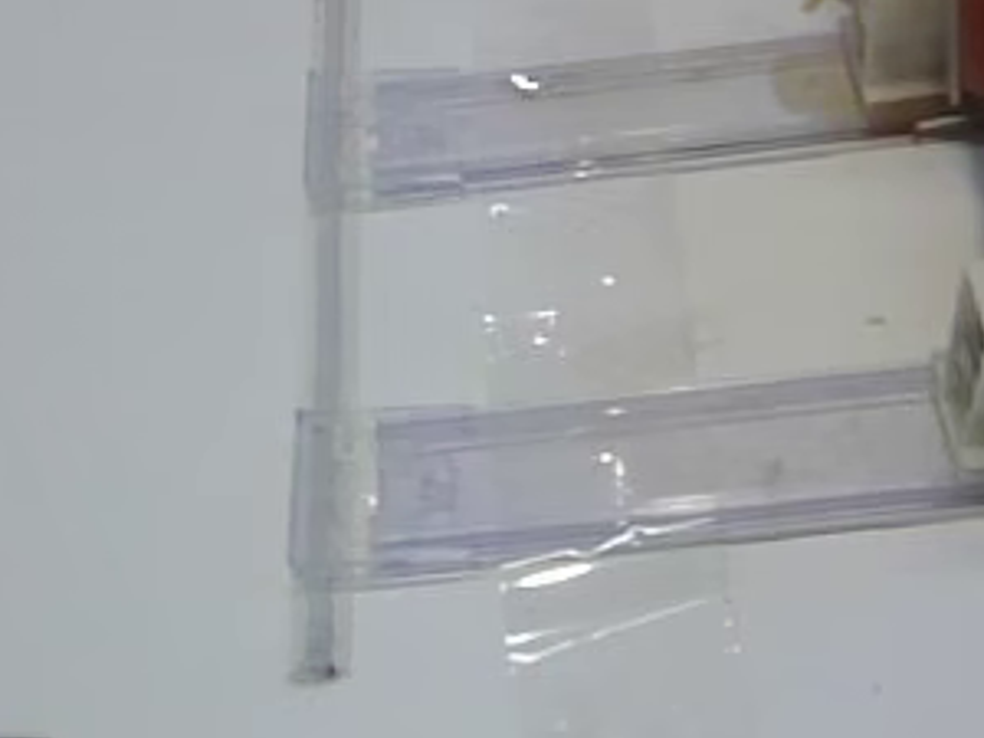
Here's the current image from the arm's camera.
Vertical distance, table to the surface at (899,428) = 0.0 cm
